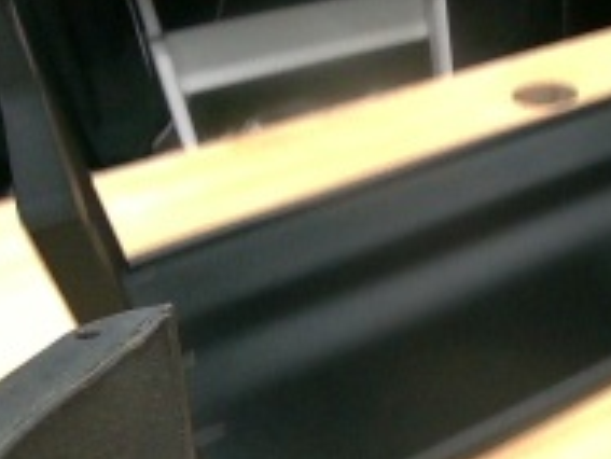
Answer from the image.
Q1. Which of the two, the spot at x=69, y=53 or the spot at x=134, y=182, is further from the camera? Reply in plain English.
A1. Looks like the spot at x=69, y=53.

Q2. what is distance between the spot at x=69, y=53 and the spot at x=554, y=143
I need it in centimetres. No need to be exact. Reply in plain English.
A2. Roughly 173 centimetres in a straight line.

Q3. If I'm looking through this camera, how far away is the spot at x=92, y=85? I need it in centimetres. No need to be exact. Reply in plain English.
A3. Close to 198 centimetres.

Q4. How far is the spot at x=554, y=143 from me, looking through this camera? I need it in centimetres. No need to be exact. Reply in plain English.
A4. About 42 centimetres from the camera.

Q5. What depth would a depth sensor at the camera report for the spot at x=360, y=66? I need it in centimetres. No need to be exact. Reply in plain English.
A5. Somewhere near 187 centimetres.

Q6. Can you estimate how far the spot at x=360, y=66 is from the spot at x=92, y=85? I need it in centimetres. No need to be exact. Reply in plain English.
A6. 69 centimetres or so.

